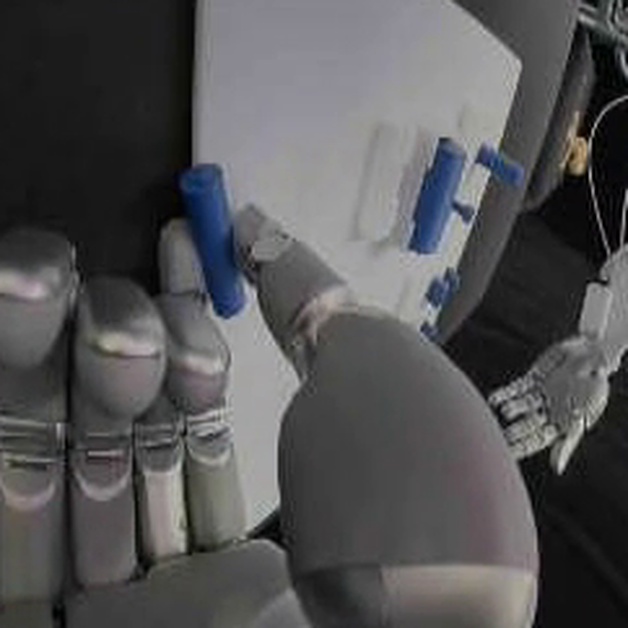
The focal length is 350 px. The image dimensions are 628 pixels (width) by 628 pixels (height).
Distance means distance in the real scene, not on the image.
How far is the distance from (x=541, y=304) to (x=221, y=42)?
2.016 m

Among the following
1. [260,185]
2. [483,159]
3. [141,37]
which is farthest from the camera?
[483,159]

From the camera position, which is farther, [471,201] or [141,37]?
[471,201]

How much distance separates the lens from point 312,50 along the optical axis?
0.420 feet

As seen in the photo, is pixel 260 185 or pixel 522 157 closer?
pixel 260 185

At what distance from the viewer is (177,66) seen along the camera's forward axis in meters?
0.096

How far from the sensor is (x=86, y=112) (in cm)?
8.0

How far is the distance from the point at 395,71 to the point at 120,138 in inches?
5.69

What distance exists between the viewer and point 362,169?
0.621 ft

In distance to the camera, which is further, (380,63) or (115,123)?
(380,63)

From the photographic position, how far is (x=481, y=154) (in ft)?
0.967

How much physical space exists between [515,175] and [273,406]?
0.838 ft

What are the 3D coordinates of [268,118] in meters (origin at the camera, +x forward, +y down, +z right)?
(0.128, -0.061, -0.016)

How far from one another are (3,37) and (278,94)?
96mm

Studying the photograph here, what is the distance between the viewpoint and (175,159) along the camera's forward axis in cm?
11.0

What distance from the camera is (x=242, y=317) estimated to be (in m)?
0.169

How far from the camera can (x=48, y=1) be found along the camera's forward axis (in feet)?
0.191

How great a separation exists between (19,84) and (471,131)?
1.030 feet

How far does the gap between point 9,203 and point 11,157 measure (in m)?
0.011

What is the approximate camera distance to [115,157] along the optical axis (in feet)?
0.306

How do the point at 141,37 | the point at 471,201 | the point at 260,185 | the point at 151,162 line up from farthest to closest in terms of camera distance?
the point at 471,201 → the point at 260,185 → the point at 151,162 → the point at 141,37

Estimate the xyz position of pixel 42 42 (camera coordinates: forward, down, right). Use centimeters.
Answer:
(6.2, -5.9, -6.6)

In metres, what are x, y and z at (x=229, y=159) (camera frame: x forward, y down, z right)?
(0.123, -0.047, -0.030)
